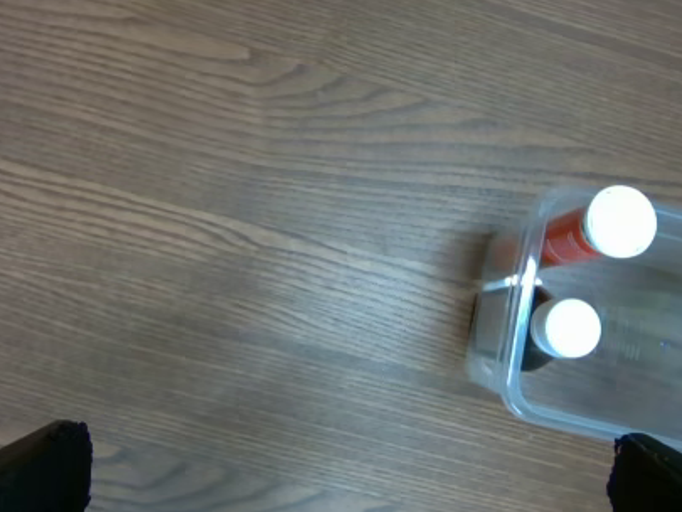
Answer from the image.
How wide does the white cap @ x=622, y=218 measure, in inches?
about 1.4in
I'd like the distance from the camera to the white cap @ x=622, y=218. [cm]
about 25.6cm
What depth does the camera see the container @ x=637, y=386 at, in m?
about 0.397m
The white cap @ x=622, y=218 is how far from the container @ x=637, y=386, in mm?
about 198mm
